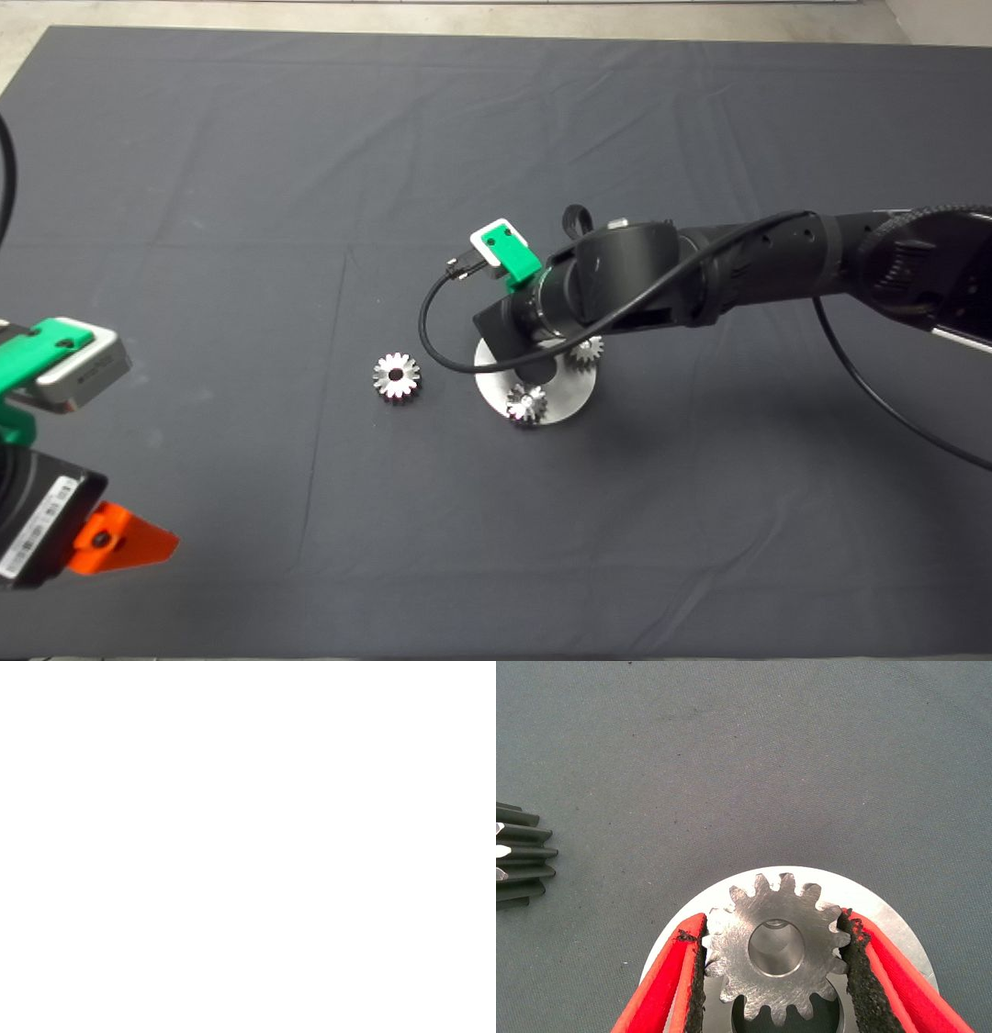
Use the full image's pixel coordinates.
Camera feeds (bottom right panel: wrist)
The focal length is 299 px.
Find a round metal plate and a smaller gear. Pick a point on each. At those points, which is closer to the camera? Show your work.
Round metal plate: pixel (883, 917), depth: about 13.3 cm
Smaller gear: pixel (775, 972), depth: about 7.9 cm
Comparison: 7.9 < 13.3
Closer to the camera: smaller gear
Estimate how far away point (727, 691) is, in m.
0.146
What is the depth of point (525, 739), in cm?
14.5
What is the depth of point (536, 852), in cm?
13.1
